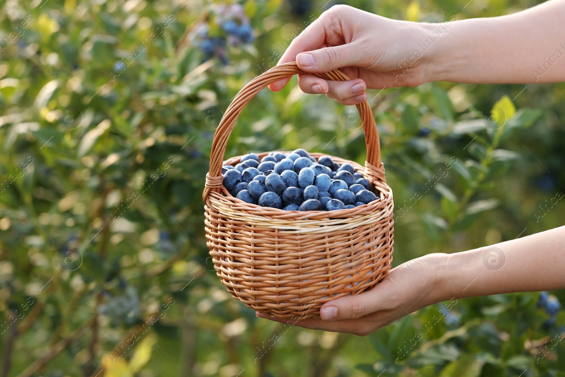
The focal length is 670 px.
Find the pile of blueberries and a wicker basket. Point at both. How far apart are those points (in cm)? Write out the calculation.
Pile of blueberries: at (297, 182), depth ≈ 61.3 cm
Wicker basket: at (295, 238), depth ≈ 57.1 cm
Gap across the image ≈ 4.8 cm
Depth gap = 61.3 - 57.1 = 4.2 cm
Total distance = √(gap across the image² + depth gap²) = √(4.8² + 4.2²) = 6.4 cm
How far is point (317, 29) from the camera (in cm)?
68.0
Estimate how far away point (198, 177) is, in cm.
77.6
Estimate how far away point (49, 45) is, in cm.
89.2
